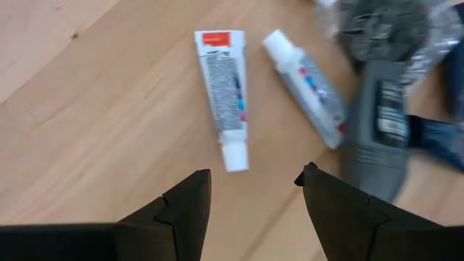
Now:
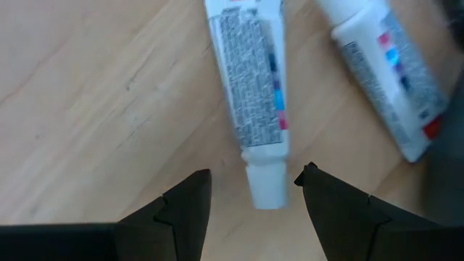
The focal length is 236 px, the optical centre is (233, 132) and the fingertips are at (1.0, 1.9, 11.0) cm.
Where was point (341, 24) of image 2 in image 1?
[279, 62]
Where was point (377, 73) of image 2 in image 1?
[302, 91]
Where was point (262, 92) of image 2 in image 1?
[231, 99]
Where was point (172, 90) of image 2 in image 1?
[174, 99]
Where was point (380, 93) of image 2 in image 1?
[306, 104]
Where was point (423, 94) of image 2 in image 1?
[333, 105]
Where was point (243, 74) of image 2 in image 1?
[220, 89]
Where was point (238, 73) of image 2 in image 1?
[217, 89]
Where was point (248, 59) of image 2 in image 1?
[223, 80]
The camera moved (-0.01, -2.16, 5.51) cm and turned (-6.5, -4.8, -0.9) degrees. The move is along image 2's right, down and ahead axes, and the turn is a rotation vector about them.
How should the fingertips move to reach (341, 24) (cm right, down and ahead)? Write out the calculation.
Same point in image 1: (279, 62)
Lens distortion: small
Corrected for the turn = (279, 62) rotated by (6.5, 4.8, 0.9) degrees = (304, 31)
Shift in x = 304 - 341 = -37 px
Pixels from centre = 304 - 233 = 71 px
Depth = (focal length * move right - pixels from centre * move ahead) / shift = (236 * (-0.01) - 71 * 5.51) / (-37) = (-2.36 - 391.21) / (-37) = -393.57 / (-37) = 10.6 cm
Right of the camera = (x - centre x) * depth / focal length = (341 - 233) * 10.6 / 236 = 4.9 cm
Down from the camera = (y - centre y) * depth / focal length = (24 - 132) * 10.6 / 236 = -4.9 cm
Offset = (right, down, depth) - fingertips = (4.9, -4.9, 10.6) - (1.0, 1.9, 11.0) = (3.9, -6.8, -0.4) cm
Would closing now pinch that exact spot? no
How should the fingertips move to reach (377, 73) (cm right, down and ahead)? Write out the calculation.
Same point in image 1: (302, 91)
Lens distortion: small
Corrected for the turn = (302, 91) rotated by (6.5, 4.8, 0.9) degrees = (327, 62)
Shift in x = 327 - 377 = -50 px
Pixels from centre = 327 - 233 = 94 px
Depth = (focal length * move right - pixels from centre * move ahead) / shift = (236 * (-0.01) - 94 * 5.51) / (-50) = (-2.36 - 517.94) / (-50) = -520.3 / (-50) = 10.4 cm
Right of the camera = (x - centre x) * depth / focal length = (377 - 233) * 10.4 / 236 = 6.3 cm
Down from the camera = (y - centre y) * depth / focal length = (73 - 132) * 10.4 / 236 = -2.6 cm
Offset = (right, down, depth) - fingertips = (6.3, -2.6, 10.4) - (1.0, 1.9, 11.0) = (5.3, -4.5, -0.6) cm
Would closing now pinch that exact spot? no
